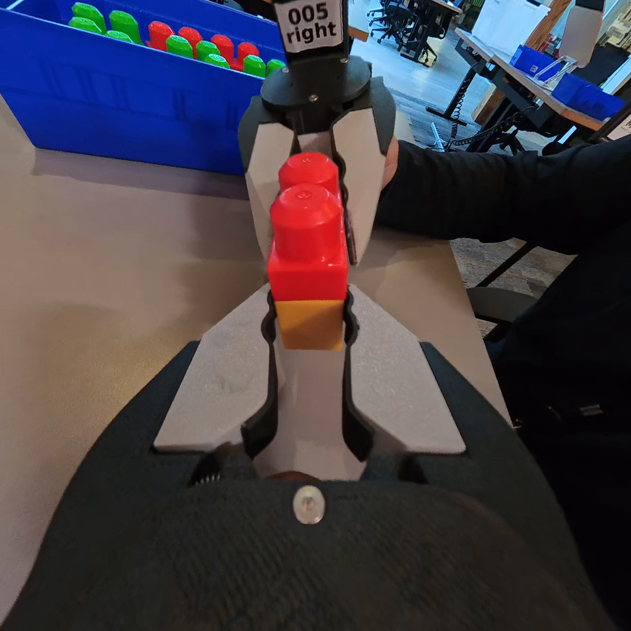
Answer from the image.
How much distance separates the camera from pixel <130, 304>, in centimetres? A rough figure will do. 20
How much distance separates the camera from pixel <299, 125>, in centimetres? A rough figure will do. 18
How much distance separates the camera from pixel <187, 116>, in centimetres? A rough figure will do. 26
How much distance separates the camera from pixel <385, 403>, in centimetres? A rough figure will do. 7
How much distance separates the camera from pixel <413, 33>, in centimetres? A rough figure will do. 446
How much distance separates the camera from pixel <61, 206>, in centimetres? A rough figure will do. 23
